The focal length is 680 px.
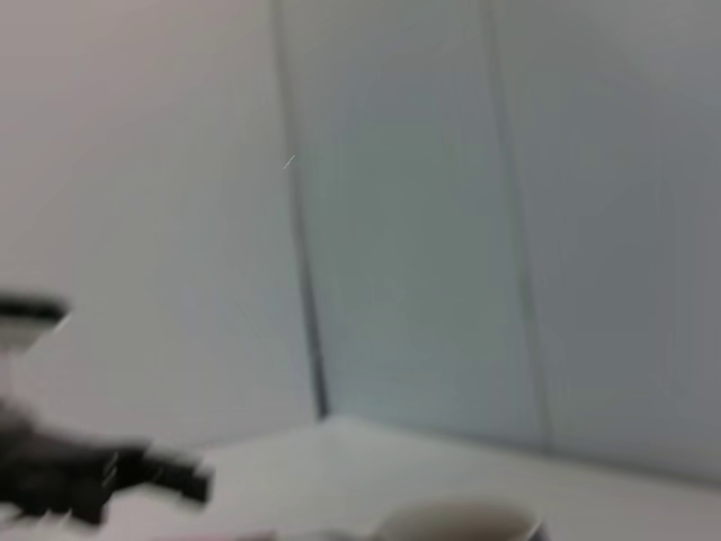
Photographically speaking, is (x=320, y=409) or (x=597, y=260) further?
(x=320, y=409)

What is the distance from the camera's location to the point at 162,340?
901 millimetres

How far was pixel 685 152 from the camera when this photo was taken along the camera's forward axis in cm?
57.5

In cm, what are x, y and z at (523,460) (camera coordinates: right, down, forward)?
(15.5, 18.8, 68.6)

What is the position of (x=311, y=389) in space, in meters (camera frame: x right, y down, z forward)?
(-0.085, 0.177, 1.026)

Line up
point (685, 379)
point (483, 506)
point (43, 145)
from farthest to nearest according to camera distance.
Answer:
point (43, 145)
point (685, 379)
point (483, 506)

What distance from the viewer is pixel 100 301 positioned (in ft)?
2.819

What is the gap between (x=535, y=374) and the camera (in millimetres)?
733

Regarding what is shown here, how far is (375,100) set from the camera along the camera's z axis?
0.883 meters

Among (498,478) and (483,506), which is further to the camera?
(498,478)

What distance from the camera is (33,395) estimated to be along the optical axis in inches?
32.07

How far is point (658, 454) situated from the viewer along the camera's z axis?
628 millimetres

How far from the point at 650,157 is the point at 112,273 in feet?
2.092

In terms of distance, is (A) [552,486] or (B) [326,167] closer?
(A) [552,486]

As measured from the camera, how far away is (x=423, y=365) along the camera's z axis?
0.876 meters

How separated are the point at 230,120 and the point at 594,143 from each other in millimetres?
526

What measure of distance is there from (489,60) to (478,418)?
0.408 meters

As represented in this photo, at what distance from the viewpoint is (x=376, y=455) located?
75.3cm

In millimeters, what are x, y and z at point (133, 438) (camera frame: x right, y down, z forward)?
(-298, 212, 875)

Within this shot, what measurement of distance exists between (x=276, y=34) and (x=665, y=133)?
62.2cm

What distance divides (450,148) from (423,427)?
351mm

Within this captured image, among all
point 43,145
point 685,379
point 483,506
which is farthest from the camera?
point 43,145

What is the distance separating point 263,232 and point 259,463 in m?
0.350
